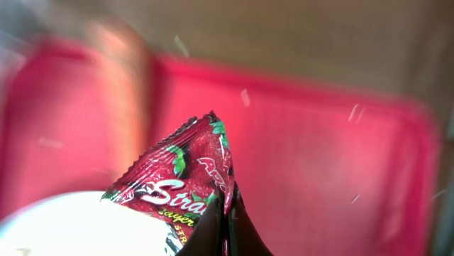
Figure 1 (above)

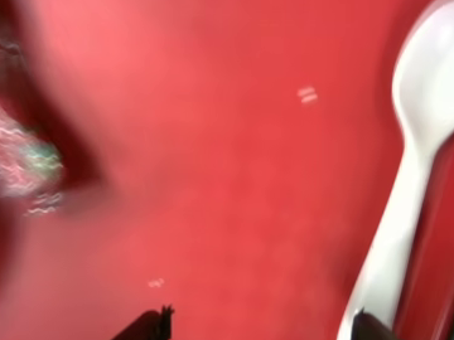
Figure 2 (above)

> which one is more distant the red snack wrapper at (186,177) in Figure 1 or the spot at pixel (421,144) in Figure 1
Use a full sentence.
In terms of distance to the camera, between the red snack wrapper at (186,177) in Figure 1 and the spot at pixel (421,144) in Figure 1 the larger belongs to the spot at pixel (421,144) in Figure 1.
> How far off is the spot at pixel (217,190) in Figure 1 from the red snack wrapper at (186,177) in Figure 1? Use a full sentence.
A string stretched from the red snack wrapper at (186,177) in Figure 1 to the spot at pixel (217,190) in Figure 1 would measure 0.6 inches.
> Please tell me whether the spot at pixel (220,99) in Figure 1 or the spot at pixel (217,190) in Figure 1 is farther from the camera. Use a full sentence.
In terms of distance to the camera, between the spot at pixel (220,99) in Figure 1 and the spot at pixel (217,190) in Figure 1 the larger belongs to the spot at pixel (220,99) in Figure 1.
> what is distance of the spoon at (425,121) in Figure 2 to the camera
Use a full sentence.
From the lens, the spoon at (425,121) in Figure 2 is about 6.3 inches away.
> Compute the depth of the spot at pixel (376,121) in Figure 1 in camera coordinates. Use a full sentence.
Looking through the camera, the spot at pixel (376,121) in Figure 1 is about 9.5 inches away.
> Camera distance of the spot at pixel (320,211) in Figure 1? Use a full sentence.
The spot at pixel (320,211) in Figure 1 has a depth from the camera of 9.2 inches.
